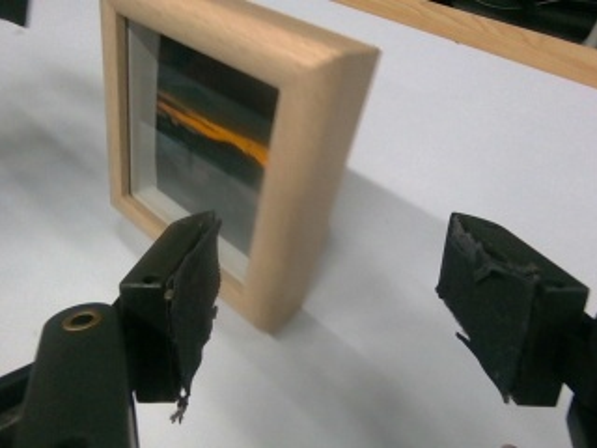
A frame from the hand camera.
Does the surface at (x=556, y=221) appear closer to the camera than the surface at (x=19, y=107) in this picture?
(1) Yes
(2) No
1
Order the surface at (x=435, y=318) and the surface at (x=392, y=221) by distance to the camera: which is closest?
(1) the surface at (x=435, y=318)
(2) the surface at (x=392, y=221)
1
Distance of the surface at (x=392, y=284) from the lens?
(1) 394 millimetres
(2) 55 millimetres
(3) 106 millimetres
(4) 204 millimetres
4
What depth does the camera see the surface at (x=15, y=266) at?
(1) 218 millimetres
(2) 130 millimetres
1
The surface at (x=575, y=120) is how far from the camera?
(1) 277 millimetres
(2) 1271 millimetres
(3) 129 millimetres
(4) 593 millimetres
1
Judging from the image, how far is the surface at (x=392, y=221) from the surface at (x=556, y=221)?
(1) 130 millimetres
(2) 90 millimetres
2
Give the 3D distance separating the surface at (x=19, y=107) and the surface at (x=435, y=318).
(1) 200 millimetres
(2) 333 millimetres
2
